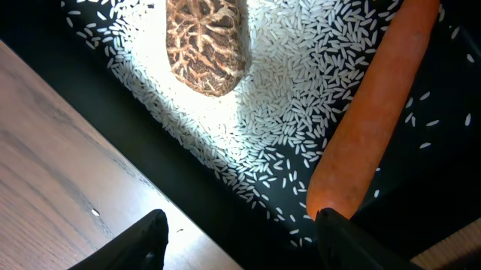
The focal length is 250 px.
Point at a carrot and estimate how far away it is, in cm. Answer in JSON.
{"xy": [346, 167], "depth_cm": 13.1}
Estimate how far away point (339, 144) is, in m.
0.14
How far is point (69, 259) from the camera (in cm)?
19.7
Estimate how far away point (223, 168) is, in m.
0.17
